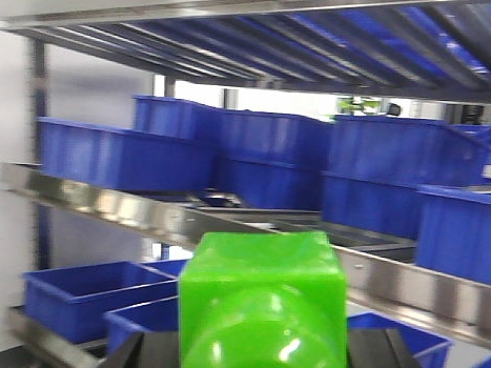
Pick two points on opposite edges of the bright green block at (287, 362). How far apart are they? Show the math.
Physical span ≈ 3.0 cm
Endpoints: (180, 362), (347, 362)
Apparent span = 347 − 180 = 167 px
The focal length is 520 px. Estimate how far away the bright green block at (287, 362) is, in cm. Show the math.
Distance = focal length × physical span / apparent span = 520 × 3.0 / 167 = 9.3 cm
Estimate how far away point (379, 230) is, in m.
1.387
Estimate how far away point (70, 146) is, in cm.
171.9
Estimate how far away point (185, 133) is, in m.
1.793
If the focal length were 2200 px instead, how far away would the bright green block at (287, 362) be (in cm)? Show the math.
Distance = focal length × physical span / apparent span = 2200 × 3.0 / 167 = 39.5 cm
